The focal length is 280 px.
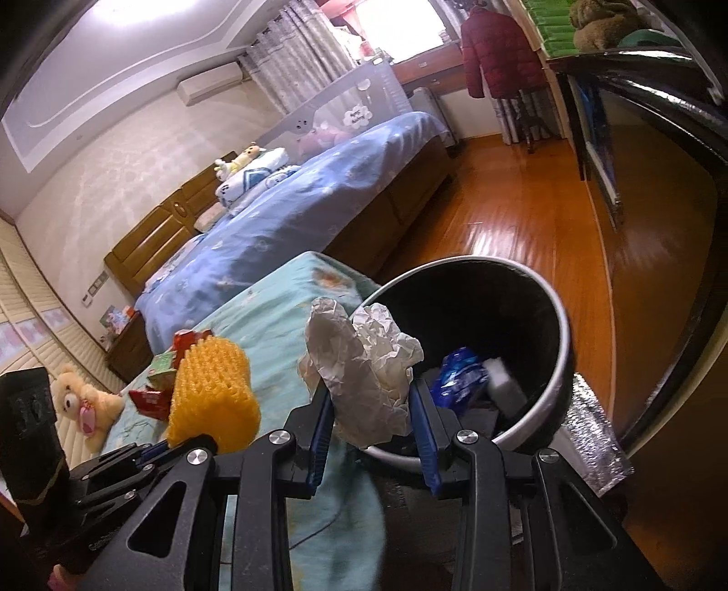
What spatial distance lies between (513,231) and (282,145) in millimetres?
2038

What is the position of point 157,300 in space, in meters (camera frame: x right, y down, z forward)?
(-0.609, -0.035, 0.637)

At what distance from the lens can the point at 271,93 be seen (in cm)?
223.6

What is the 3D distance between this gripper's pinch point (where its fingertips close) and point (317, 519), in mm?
94

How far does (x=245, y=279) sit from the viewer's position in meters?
0.66

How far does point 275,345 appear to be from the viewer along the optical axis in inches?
10.93

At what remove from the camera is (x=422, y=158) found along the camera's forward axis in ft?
4.17

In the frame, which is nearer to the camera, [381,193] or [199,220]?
[381,193]

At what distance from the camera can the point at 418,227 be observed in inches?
51.92

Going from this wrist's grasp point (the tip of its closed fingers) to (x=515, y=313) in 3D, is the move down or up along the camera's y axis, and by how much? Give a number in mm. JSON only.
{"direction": "up", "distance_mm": 35}

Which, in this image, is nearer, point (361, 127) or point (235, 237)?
point (235, 237)

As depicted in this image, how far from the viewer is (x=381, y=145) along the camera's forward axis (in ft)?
3.40

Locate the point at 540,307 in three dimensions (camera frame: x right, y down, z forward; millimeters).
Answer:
(137, -4, 196)

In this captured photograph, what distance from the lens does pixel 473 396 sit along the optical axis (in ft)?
0.82

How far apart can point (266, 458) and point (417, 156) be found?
4.746 feet

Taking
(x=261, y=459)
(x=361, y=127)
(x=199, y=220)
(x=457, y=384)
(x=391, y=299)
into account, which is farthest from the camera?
(x=199, y=220)

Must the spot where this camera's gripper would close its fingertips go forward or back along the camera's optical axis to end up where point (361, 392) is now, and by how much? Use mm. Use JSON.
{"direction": "back", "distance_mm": 32}

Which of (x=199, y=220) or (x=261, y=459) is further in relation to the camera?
(x=199, y=220)

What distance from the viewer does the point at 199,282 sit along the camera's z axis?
0.60 m

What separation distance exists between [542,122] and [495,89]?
1.593 feet

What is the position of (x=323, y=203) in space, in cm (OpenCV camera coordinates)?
(-14.5, -34.0, 82.2)

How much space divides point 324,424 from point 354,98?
201.5 centimetres

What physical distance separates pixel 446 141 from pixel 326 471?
7.343ft

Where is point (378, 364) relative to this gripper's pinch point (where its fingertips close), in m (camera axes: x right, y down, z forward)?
(0.002, -0.016, -0.022)

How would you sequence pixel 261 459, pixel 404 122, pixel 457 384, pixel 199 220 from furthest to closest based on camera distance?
1. pixel 199 220
2. pixel 404 122
3. pixel 457 384
4. pixel 261 459

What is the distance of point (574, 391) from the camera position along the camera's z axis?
12.68 inches

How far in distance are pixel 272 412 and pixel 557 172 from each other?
162.6cm
